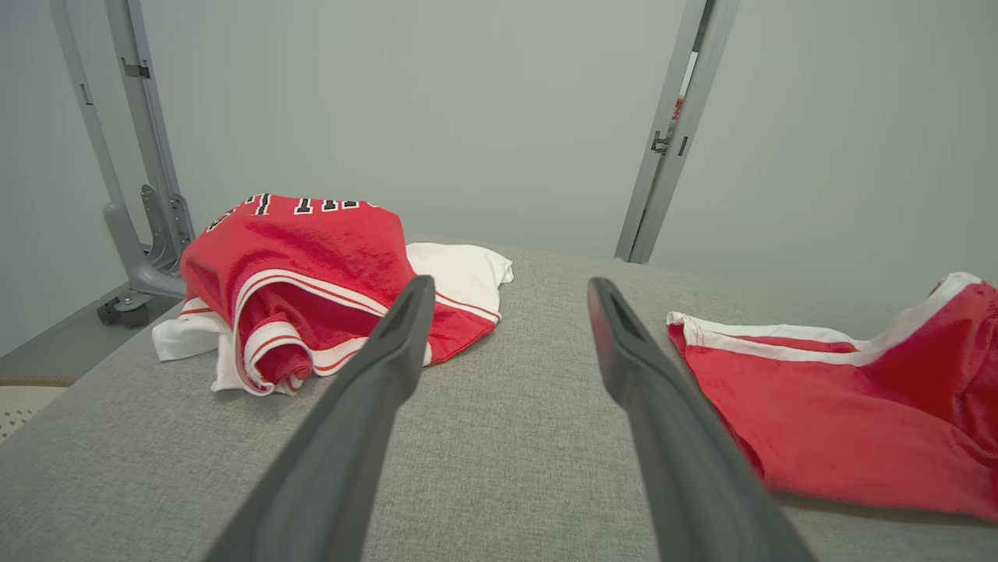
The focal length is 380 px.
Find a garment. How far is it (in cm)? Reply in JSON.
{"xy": [299, 268], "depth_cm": 26.8}
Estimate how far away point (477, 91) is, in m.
0.683
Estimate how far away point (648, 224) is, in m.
0.776
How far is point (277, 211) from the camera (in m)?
0.289
